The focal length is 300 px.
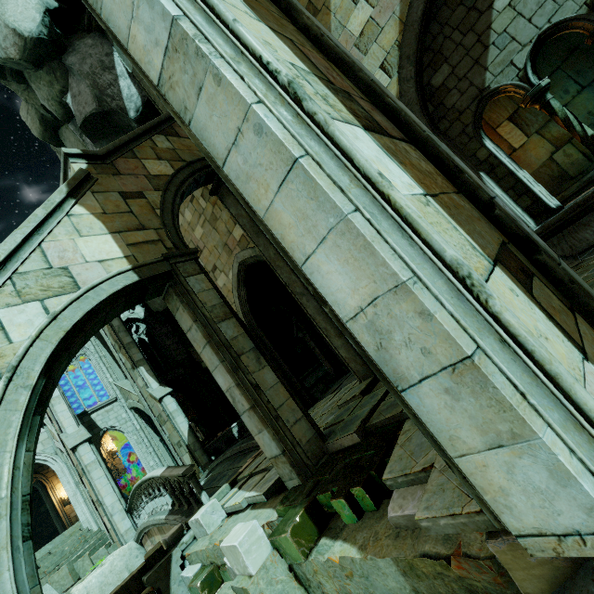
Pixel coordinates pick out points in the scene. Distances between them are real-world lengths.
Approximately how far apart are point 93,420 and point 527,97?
25.5 m

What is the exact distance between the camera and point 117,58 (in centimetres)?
1010

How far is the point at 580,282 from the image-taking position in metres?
2.73

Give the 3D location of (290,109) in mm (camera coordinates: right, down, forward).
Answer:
(-34, -1060, 1684)

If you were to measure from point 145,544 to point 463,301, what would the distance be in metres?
17.1

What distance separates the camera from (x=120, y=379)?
70.1 feet

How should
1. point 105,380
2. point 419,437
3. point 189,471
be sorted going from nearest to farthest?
point 419,437 → point 189,471 → point 105,380

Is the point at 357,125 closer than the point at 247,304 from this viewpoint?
Yes

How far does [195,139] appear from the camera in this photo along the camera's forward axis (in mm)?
2260

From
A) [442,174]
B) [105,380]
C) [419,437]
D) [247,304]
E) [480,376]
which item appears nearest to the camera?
[480,376]

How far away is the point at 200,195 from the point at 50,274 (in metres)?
7.10

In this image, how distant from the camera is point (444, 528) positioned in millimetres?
2131

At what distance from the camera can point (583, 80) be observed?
694 centimetres

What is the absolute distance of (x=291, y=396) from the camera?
18.0 ft

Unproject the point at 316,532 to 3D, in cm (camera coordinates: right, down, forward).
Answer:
(24, 294, 371)

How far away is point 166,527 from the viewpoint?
385 inches

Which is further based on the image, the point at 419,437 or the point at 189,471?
the point at 189,471

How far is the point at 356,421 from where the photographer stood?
16.3ft

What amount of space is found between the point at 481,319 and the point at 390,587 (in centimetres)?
293

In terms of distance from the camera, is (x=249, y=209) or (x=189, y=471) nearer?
(x=249, y=209)

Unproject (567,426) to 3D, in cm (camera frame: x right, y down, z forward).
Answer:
(118, 57, 130)

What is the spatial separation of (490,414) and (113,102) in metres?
13.4

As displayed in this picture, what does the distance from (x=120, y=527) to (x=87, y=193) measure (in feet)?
48.1
